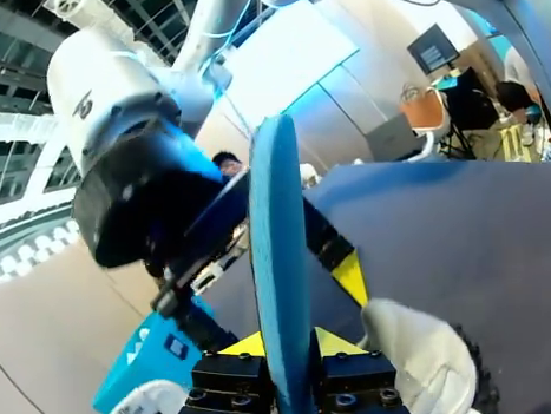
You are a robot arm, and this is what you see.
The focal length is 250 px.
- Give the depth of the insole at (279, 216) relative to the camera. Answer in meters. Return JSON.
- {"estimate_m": 0.072}
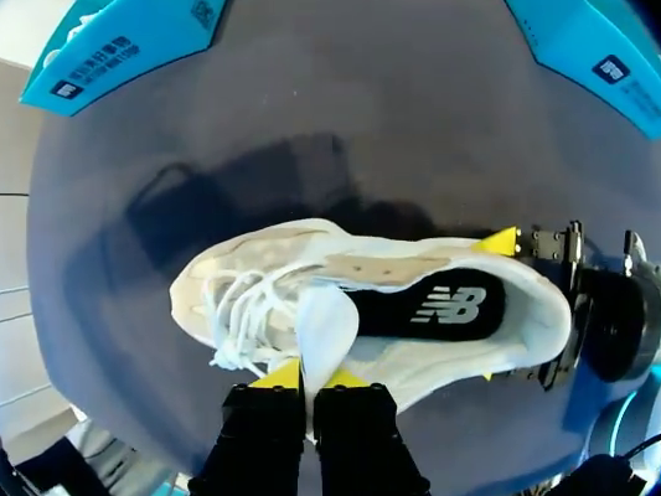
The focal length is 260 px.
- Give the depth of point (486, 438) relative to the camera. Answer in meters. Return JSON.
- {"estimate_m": 0.212}
